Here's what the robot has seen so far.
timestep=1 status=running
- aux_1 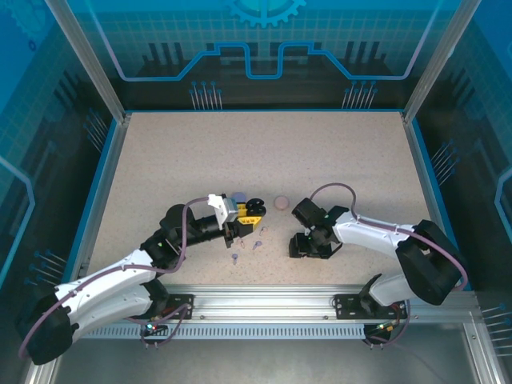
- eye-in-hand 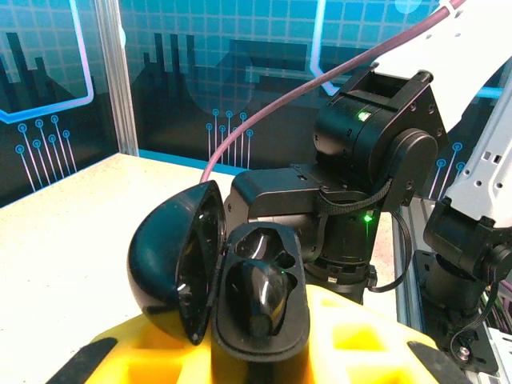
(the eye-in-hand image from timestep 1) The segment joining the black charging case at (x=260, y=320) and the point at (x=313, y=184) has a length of 16 centimeters.
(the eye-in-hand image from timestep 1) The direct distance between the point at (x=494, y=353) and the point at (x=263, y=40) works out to 65 centimeters.
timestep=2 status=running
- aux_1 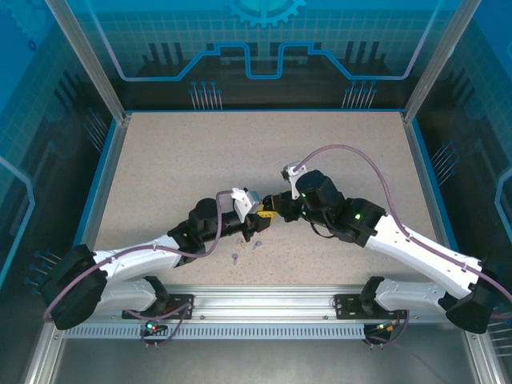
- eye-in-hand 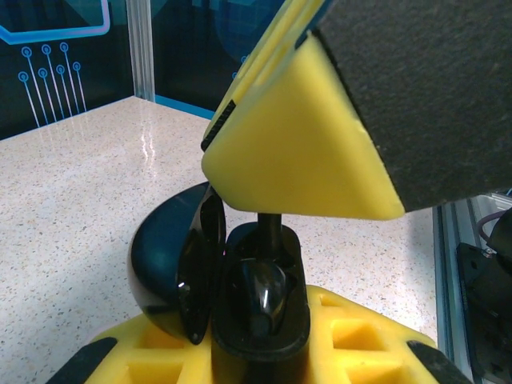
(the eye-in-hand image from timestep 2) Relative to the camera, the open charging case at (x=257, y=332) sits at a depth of 6 centimeters.
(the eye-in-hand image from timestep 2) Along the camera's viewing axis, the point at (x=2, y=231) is 37 centimeters out.
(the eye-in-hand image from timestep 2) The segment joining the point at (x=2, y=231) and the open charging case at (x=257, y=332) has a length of 43 centimeters.
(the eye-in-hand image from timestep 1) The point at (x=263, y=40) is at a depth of 66 centimeters.
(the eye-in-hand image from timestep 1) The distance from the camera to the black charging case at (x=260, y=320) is 6 centimeters.
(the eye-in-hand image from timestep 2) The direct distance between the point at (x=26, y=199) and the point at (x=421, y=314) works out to 52 centimeters.
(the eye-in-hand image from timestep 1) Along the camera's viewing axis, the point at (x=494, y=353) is 36 centimeters out.
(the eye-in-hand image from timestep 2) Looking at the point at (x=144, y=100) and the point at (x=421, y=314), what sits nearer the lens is the point at (x=421, y=314).
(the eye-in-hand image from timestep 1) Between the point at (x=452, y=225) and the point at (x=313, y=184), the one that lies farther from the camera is the point at (x=452, y=225).
